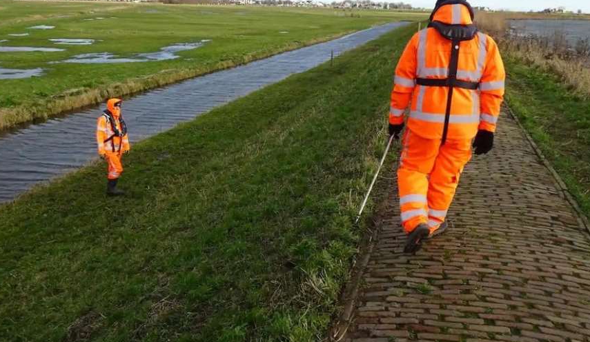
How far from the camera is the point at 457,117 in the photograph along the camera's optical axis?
16.5ft

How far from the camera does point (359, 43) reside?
56.8 m

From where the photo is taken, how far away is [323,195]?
794 cm

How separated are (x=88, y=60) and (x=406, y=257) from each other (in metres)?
38.9

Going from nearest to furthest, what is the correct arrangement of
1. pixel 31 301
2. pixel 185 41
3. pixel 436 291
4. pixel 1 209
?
pixel 436 291, pixel 31 301, pixel 1 209, pixel 185 41

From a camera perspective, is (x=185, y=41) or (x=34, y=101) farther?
(x=185, y=41)

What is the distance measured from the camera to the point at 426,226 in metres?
5.16

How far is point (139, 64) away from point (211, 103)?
44.7 ft

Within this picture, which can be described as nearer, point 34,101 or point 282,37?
point 34,101

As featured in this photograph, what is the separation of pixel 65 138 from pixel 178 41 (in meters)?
39.8

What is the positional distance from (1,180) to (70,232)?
16.8ft

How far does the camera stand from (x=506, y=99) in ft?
48.3

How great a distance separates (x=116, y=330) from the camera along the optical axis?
5.99 m

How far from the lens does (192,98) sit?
2565cm

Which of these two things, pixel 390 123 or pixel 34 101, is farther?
pixel 34 101

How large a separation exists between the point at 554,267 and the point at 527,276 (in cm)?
46

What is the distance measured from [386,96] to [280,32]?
59.1m

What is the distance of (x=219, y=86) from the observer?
29.4m

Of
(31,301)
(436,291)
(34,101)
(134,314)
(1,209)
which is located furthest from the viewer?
(34,101)

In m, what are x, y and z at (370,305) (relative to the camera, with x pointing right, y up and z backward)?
(0.76, -1.35, -4.66)

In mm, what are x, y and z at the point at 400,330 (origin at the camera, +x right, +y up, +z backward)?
(974, -1470, -4255)

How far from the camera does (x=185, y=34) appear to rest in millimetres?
62741

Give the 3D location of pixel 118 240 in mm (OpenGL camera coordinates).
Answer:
(-3503, -1373, -9204)
